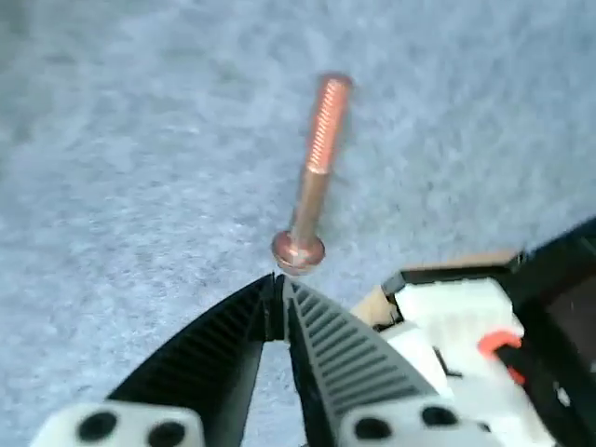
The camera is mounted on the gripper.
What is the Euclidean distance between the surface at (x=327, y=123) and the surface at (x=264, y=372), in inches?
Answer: I get 6 in.
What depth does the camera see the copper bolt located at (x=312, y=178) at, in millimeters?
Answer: 137 mm or so.
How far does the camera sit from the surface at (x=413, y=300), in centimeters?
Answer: Close to 19 cm.
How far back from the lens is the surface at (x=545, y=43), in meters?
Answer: Roughly 0.13 m from the viewpoint.
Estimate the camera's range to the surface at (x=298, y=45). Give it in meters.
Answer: I'd estimate 0.11 m.
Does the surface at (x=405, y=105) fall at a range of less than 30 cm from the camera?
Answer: Yes.
